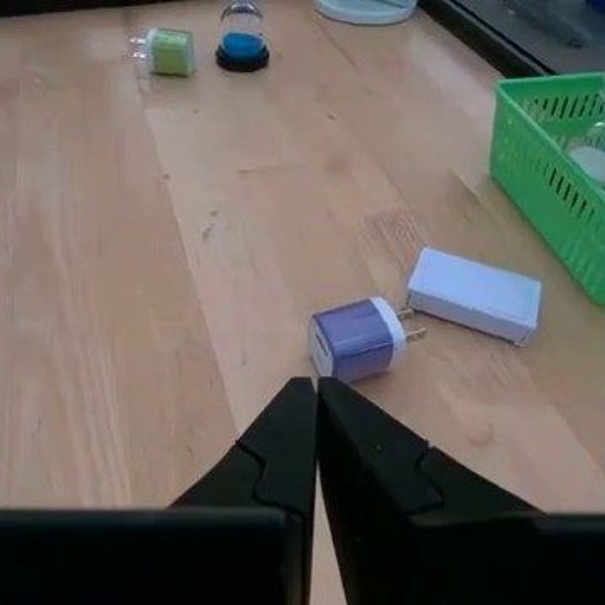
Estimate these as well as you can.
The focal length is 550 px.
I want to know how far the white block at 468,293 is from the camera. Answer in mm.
269 mm.
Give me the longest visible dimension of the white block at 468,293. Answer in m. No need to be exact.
0.06 m.
